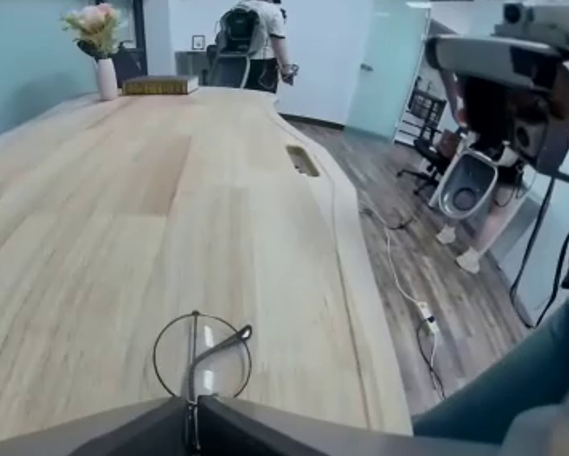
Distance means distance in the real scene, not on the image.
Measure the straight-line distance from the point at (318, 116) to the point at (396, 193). About 1967 mm.
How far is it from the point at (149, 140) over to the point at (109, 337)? About 335 mm.
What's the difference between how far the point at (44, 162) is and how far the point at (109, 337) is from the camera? About 141 mm.
